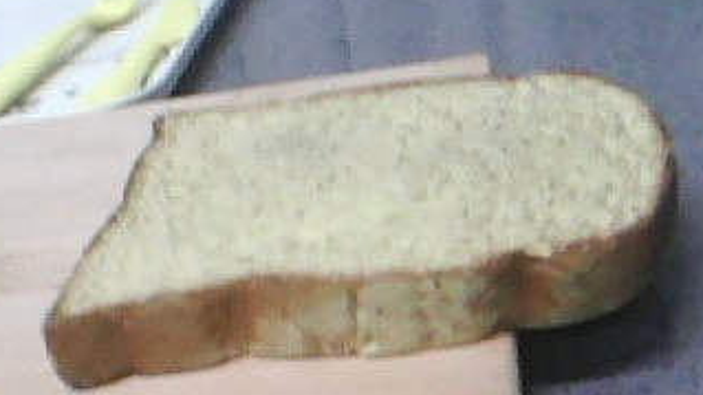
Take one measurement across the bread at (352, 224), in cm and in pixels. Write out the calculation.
Real size: about 14.1 cm
Edge pixels: (82, 256), (673, 187)
Apparent size = sqrt((673 - 82)^2 + (256 - 187)^2) = 595 px
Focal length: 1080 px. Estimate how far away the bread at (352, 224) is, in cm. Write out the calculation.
Depth = focal length * real size / apparent size = 1080 * 14.1 / 595 = 25.6 cm
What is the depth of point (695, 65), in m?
0.39
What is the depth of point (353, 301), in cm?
23.6
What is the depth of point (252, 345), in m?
0.25
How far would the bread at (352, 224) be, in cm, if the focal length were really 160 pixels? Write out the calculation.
Depth = focal length * real size / apparent size = 160 * 14.1 / 595 = 3.8 cm
